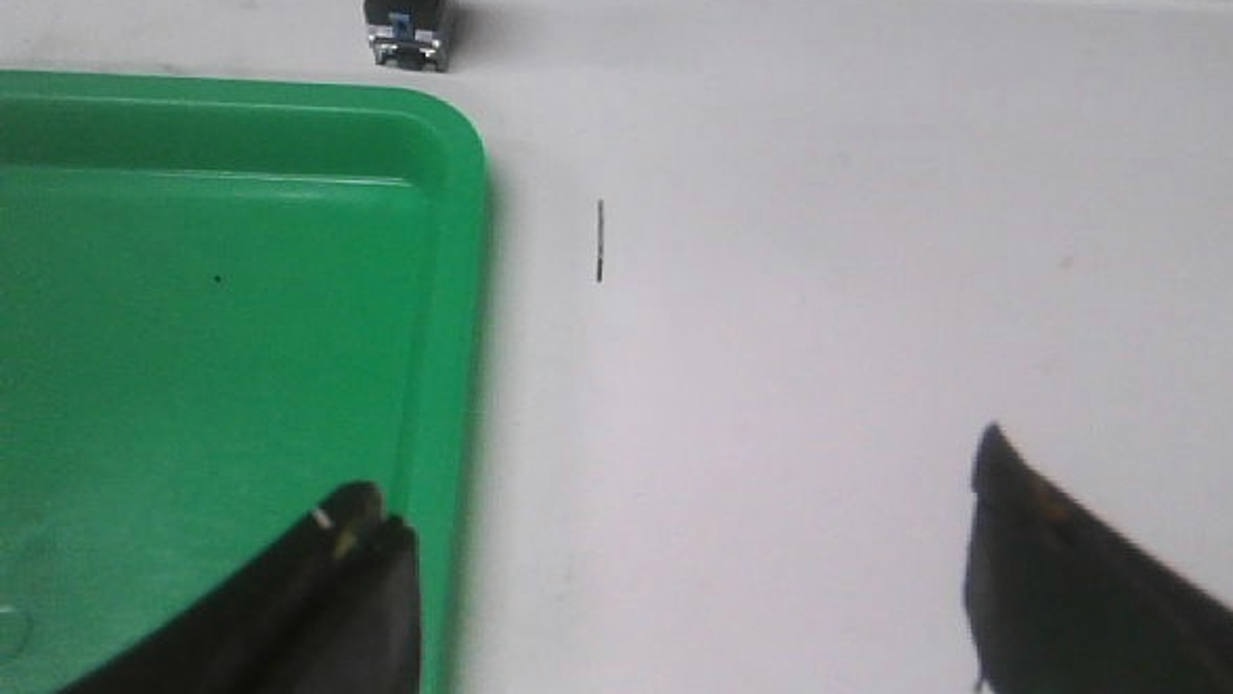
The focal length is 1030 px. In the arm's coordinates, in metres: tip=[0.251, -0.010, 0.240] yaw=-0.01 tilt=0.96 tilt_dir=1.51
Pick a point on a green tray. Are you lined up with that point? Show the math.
Green tray: pixel (212, 334)
Going straight down, the gripper lands: below the image
Gap right in the image: about -0.150 m
Gap up in the image: about 0.145 m
Image right, in the arm's axes = (cos(yaw), sin(yaw)) = (cos(-0.01), sin(-0.01)) = (1.000, -0.010)
Image up, in the arm's axes = (-sin(yaw), cos(yaw)) = (0.010, 1.000)
Move = gap right * image right + gap up * image up = -0.150 * (1.000, -0.010) + 0.145 * (0.010, 1.000) = (-0.149, 0.146) m
New position = tip + move = (0.251, -0.010) + (-0.149, 0.146) = (0.102, 0.136) m
Distance to move = sqrt((-0.149)^2 + 0.146^2) = 0.209 m
Lined up (within 0.02 m)? 0.209 >= 0.02, so no
